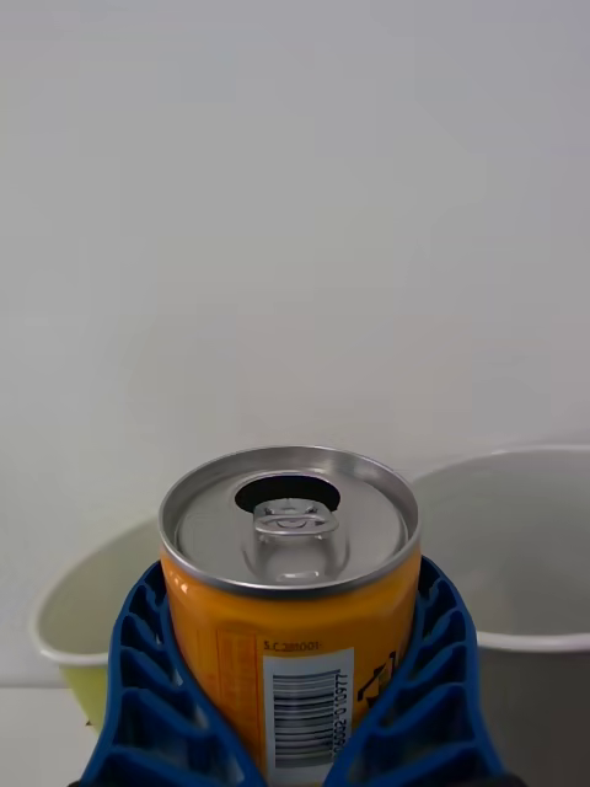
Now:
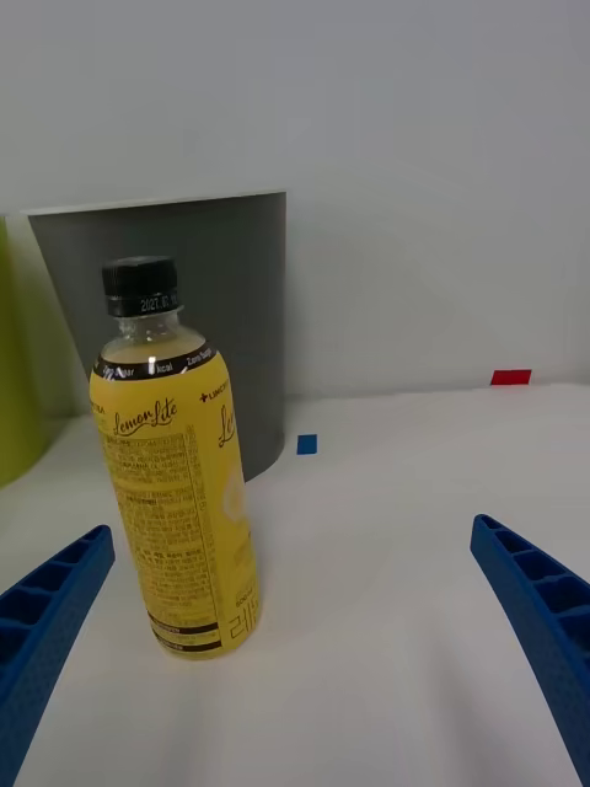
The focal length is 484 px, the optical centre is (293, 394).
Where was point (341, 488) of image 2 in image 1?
out of view
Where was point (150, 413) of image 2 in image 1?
out of view
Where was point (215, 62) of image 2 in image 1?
[535, 307]
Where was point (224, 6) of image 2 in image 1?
[545, 246]
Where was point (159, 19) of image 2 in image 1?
[460, 277]
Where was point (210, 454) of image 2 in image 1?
out of view
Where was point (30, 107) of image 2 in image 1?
[312, 391]
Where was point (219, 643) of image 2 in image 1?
out of view
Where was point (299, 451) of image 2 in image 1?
out of view
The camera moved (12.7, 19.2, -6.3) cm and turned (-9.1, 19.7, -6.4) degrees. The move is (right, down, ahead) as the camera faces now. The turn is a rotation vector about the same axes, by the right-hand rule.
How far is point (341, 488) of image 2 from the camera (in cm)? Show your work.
Match in image 1: out of view, so can't triangulate
Estimated depth ≈ 39.7 cm
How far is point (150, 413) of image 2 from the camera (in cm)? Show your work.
Match in image 1: out of view, so can't triangulate
Estimated depth ≈ 19.8 cm
